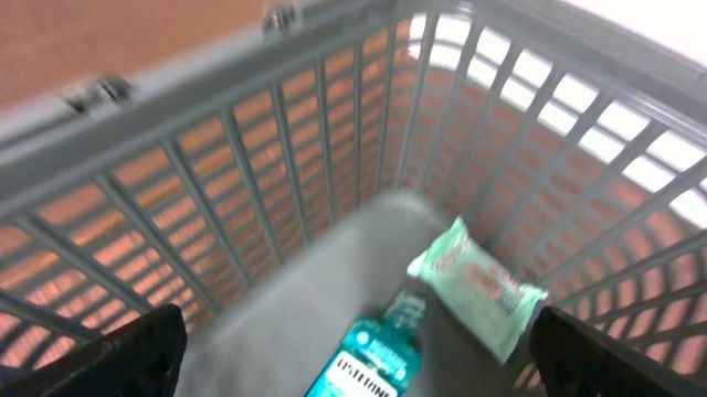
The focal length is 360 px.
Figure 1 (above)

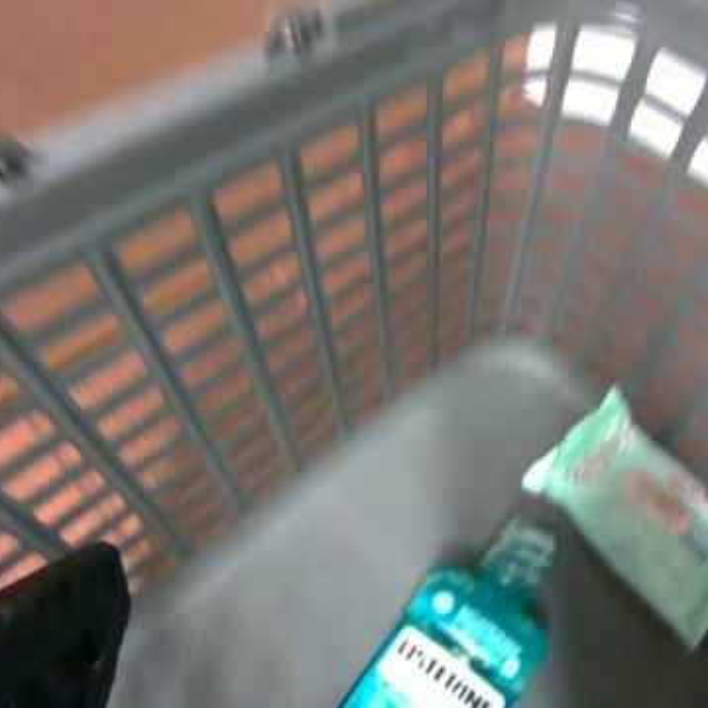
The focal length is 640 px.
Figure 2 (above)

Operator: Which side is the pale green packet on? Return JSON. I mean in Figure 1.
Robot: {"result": "right"}
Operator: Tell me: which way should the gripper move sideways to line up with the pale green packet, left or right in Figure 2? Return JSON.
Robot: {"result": "right"}
